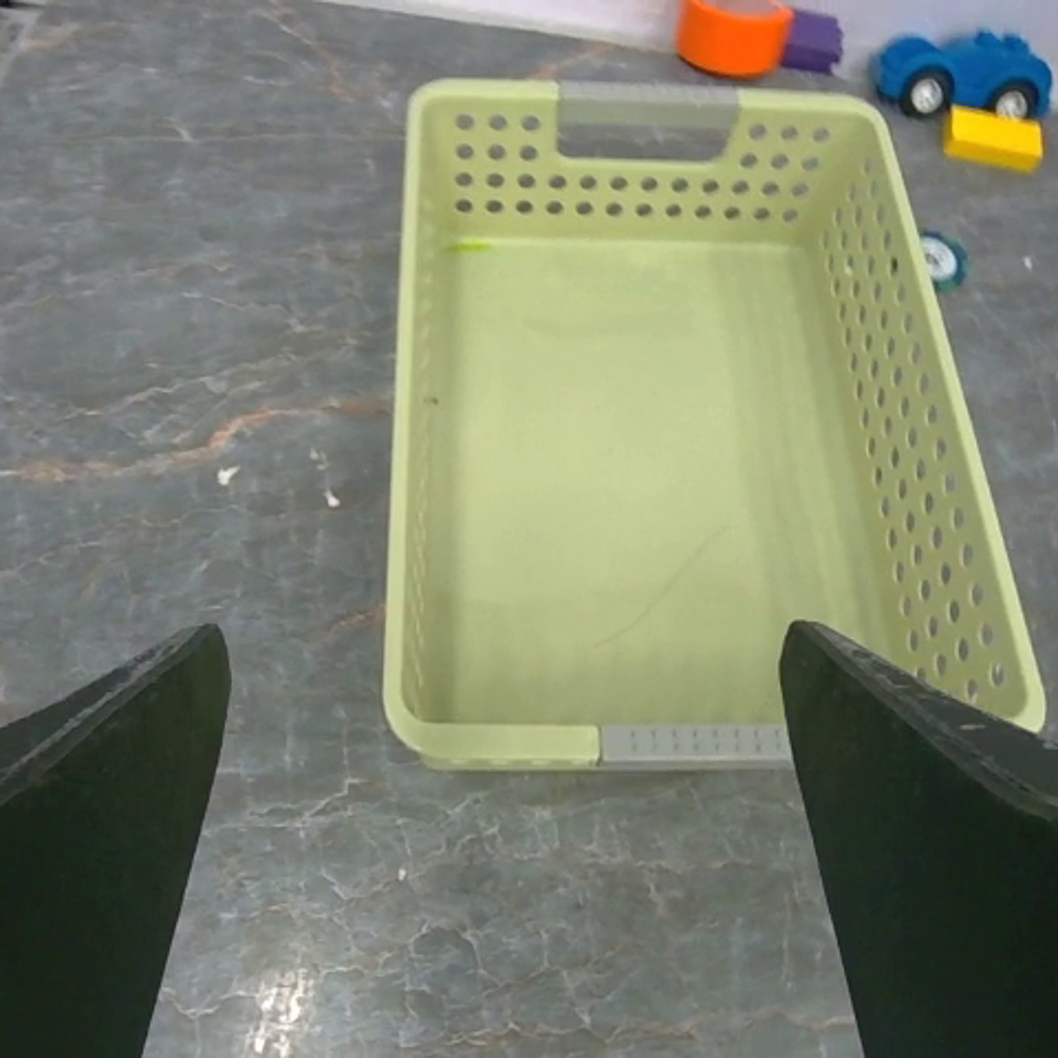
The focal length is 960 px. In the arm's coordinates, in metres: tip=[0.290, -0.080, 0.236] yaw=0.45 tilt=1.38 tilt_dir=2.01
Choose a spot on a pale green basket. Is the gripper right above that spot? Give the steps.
Pale green basket: pixel (915, 441)
Going straight down, the gripper lands at: (465, 876)
Gap right in the picture ≈ 0.173 m
Gap up in the picture ≈ 0.156 m
Picture right, in the arm's axes = (cos(yaw), sin(yaw)) = (cos(0.45), sin(0.45)) = (0.900, 0.435)
Picture up, in the arm's axes = (-sin(yaw), cos(yaw)) = (-0.435, 0.900)
Move = gap right · picture right + gap up · picture up = 0.173 · (0.900, 0.435) + 0.156 · (-0.435, 0.900) = (0.088, 0.216) m
Target = tip + move = (0.290, -0.080) + (0.088, 0.216) = (0.378, 0.136) m
Distance to move = √(0.088² + 0.216²) = 0.233 m
Lined up (within 0.02 m)? 0.233 ≥ 0.02, so no
